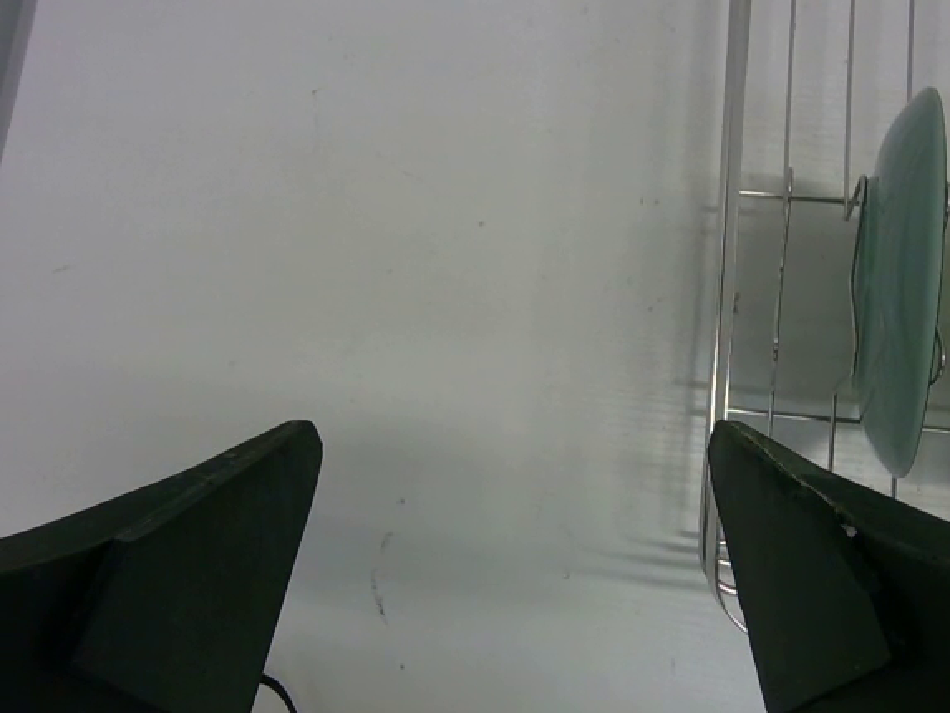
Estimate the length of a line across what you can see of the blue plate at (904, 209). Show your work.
Physical size ≈ 12.7 cm
Edge pixels: (887, 467), (908, 103)
Apparent size = √((908 - 887)² + (467 - 103)²) = 365 px
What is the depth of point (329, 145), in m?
0.359
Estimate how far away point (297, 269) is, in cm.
35.3
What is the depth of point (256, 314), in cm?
35.1
